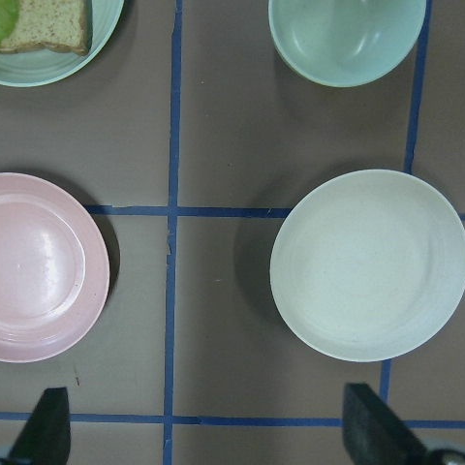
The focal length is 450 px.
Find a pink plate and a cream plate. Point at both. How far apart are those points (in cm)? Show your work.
Pink plate: at (13, 266), depth ≈ 49.0 cm
Cream plate: at (369, 264), depth ≈ 47.6 cm
Offset across the image ≈ 38.4 cm
Depth offset = 49.0 - 47.6 = 1.4 cm
Total distance = sqrt(offset across the image^2 + depth offset^2) = sqrt(38.4^2 + 1.4^2) = 38.4 cm
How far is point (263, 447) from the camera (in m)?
0.519
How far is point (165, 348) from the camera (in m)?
0.503
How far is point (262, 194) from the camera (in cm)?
47.2
